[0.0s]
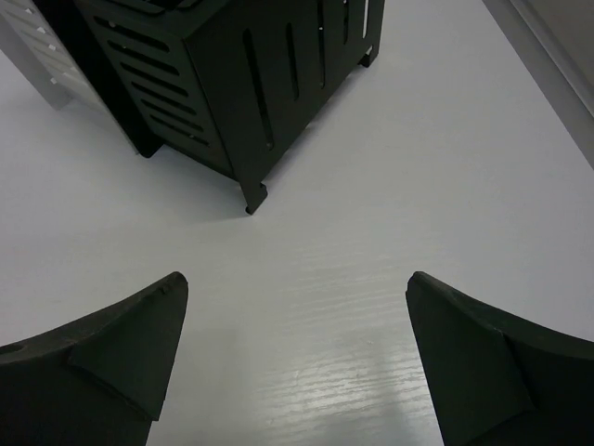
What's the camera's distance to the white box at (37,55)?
0.276 m, roughly.
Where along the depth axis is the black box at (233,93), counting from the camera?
Close to 0.179 m.
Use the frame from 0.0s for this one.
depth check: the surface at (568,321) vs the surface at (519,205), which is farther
My answer is the surface at (519,205).
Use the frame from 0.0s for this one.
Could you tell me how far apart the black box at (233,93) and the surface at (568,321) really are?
I'd say 0.220 m.
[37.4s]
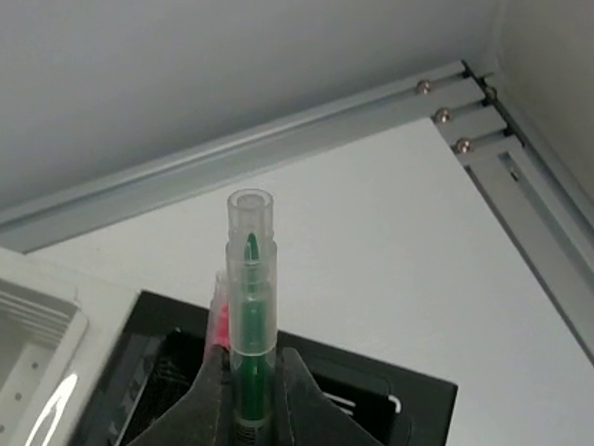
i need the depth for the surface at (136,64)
0.355 m from the camera.
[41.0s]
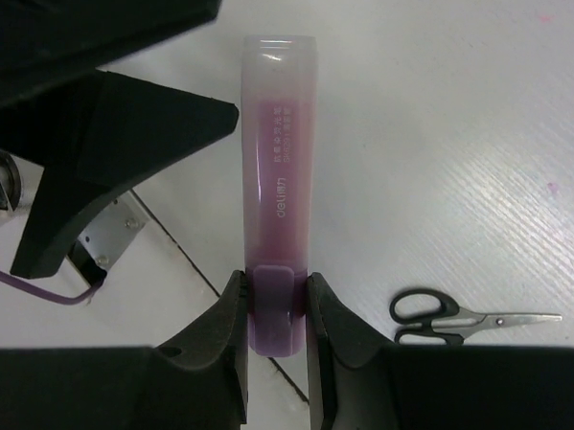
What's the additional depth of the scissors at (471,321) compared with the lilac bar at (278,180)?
Roughly 0.160 m farther from the camera.
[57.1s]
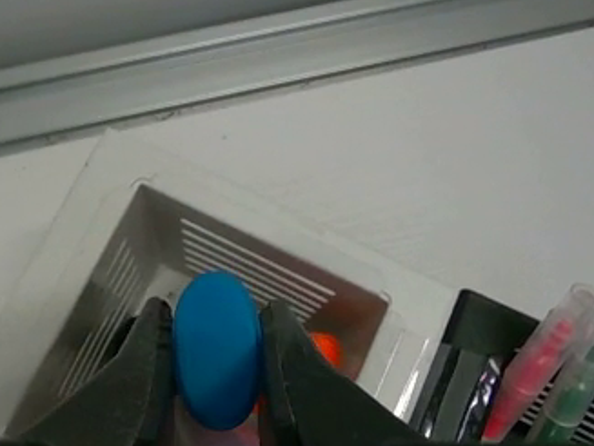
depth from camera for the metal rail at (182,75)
0.362 m or so.
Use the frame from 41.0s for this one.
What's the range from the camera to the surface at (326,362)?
It's 0.083 m away.
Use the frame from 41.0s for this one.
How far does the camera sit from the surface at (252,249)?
0.131 m.
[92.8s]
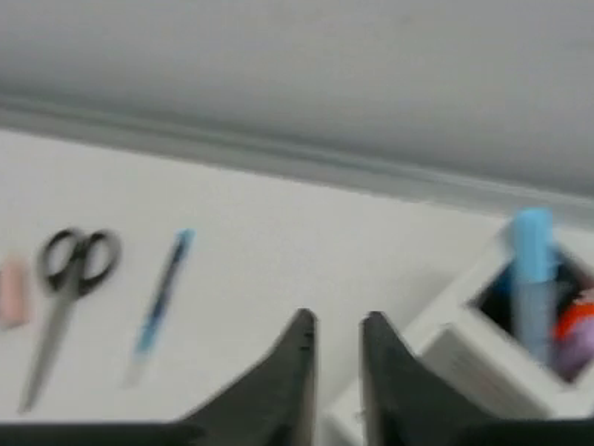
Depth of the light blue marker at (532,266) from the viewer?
Roughly 0.338 m.
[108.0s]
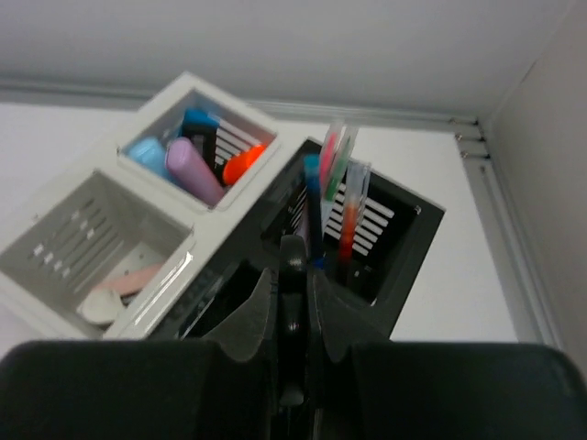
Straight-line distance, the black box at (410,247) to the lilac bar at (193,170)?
Approximately 0.145 m.
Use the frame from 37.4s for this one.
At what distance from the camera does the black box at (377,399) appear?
The black box at (377,399) sits about 0.167 m away.
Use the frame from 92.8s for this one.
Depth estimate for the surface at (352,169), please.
It's about 0.578 m away.
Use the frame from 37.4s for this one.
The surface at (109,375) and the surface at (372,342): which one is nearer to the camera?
Closer: the surface at (109,375)
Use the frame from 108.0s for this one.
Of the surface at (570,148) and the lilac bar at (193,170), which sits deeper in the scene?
The surface at (570,148) is farther.
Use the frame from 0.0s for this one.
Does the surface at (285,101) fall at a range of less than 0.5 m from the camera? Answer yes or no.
Yes
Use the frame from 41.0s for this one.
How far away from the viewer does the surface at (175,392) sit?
0.047 m.
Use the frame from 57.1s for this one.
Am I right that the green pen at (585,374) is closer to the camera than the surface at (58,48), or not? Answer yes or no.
Yes
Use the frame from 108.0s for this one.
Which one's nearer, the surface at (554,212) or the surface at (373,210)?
The surface at (373,210), I think.
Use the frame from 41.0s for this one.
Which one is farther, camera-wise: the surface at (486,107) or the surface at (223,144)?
The surface at (223,144).
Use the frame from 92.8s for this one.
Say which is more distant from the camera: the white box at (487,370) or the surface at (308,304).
The surface at (308,304), it's more distant.
